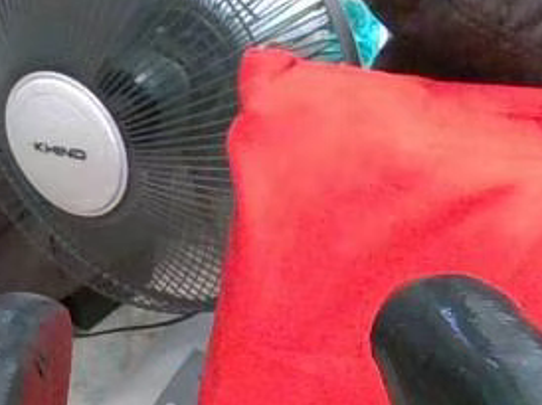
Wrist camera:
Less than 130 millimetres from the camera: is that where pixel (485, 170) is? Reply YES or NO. NO.
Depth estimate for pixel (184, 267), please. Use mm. Approximately 542 millimetres.
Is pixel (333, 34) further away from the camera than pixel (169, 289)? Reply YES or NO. NO.
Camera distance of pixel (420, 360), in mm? Approximately 92 millimetres.
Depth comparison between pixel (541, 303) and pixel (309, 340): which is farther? Pixel (309, 340).
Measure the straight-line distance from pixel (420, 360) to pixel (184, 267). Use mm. Approximately 456 millimetres.
